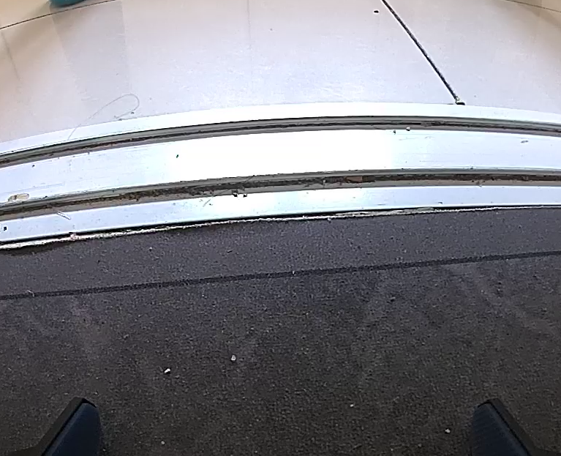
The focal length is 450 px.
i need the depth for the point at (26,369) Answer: Somewhere near 11.4 centimeters.
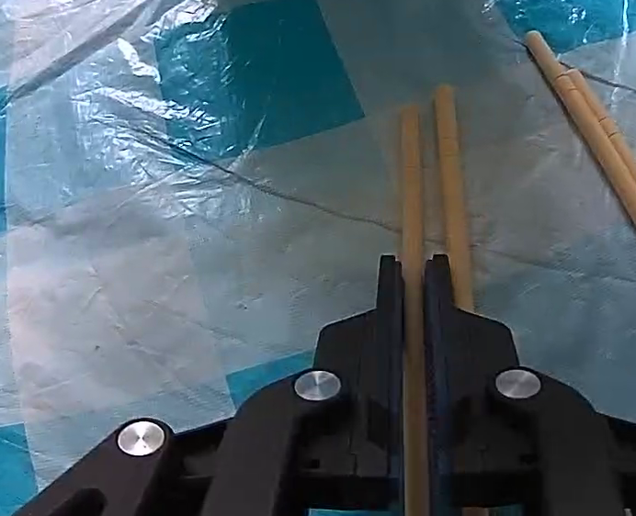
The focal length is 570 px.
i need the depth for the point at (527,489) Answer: Somewhere near 7.1 centimeters.
